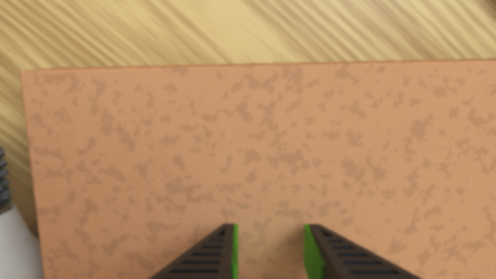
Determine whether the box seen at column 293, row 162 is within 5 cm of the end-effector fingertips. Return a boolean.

true

